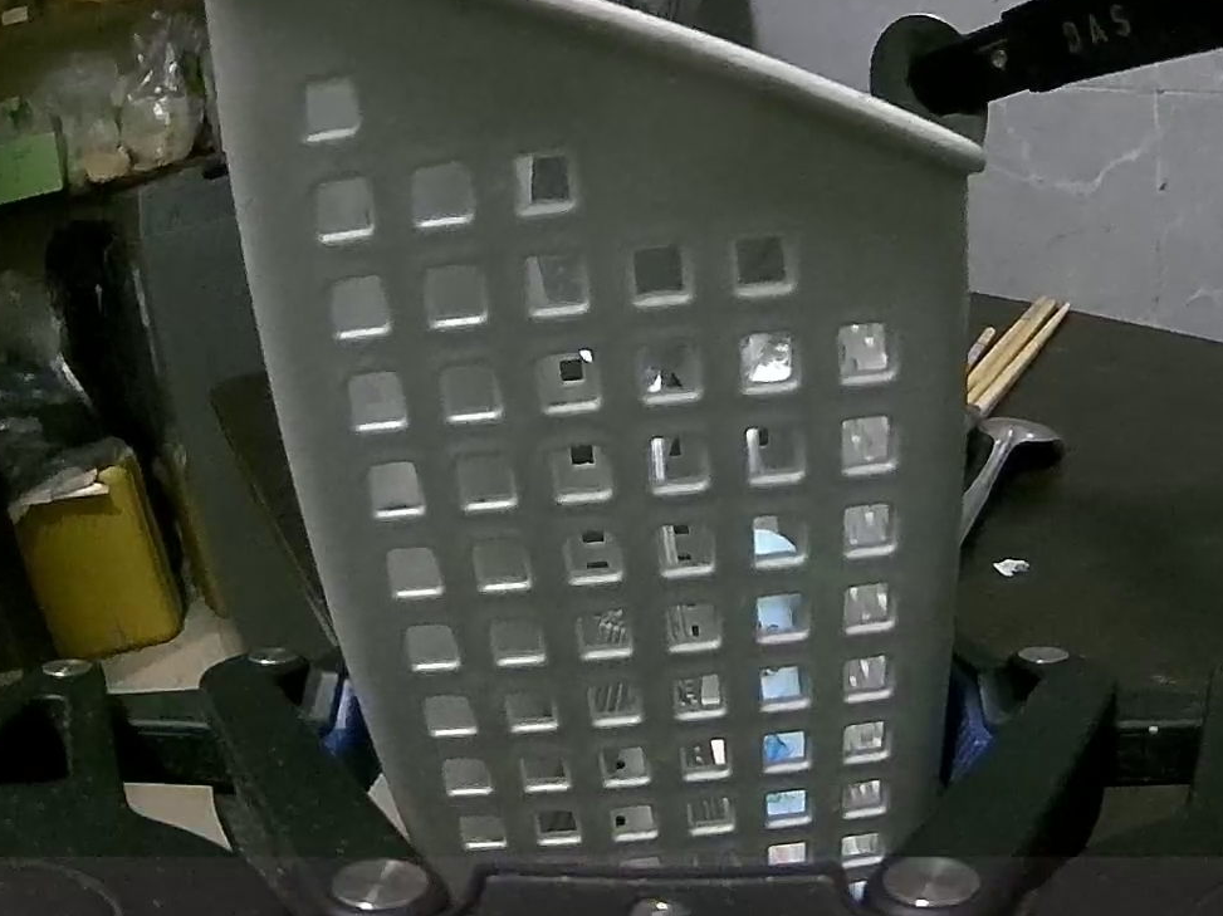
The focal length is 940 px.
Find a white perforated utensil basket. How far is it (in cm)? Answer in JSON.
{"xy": [616, 299], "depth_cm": 8.5}
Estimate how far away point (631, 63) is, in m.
0.079
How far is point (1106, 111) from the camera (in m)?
0.509
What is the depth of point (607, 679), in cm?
9.6
